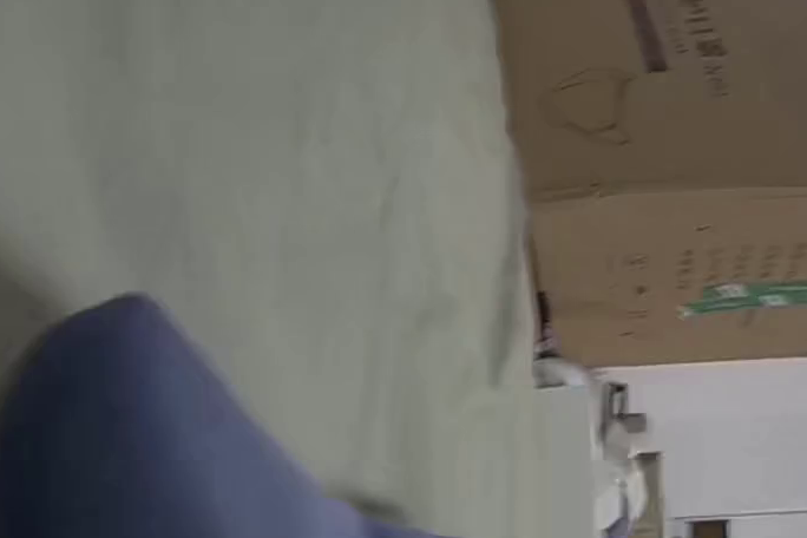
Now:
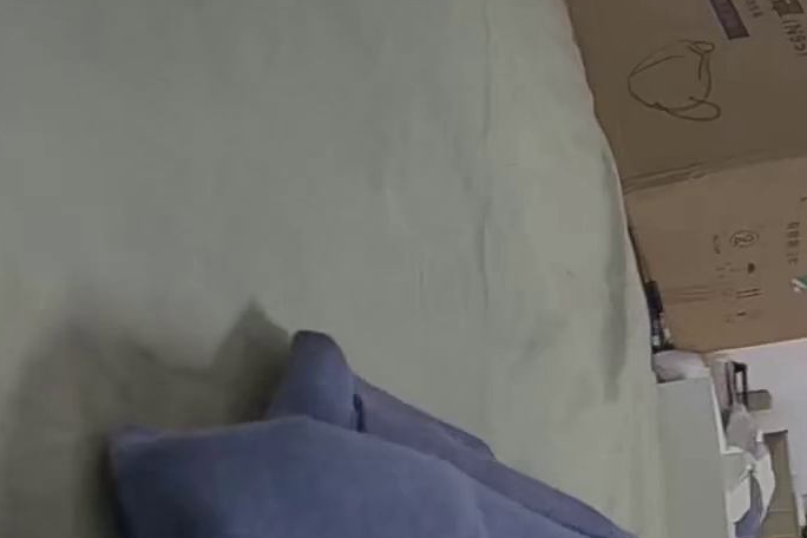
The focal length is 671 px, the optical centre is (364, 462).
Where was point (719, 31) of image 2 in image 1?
[640, 63]
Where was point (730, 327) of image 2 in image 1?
[615, 344]
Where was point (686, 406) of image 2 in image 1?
[563, 411]
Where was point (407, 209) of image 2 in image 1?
[324, 166]
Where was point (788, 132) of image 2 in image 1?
[693, 164]
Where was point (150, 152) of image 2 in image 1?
[109, 58]
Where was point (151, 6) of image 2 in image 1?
out of view
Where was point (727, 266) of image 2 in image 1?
[617, 285]
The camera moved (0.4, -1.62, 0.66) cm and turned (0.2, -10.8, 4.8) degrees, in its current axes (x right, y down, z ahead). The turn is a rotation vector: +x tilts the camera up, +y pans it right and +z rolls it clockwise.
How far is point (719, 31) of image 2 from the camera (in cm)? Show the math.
In image 1: (640, 63)
Lens distortion: too large to triangulate
Depth by eye ~ 66.1 cm
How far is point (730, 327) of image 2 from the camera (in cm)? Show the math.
In image 1: (615, 344)
Lens distortion: too large to triangulate
Depth by eye ~ 98.5 cm
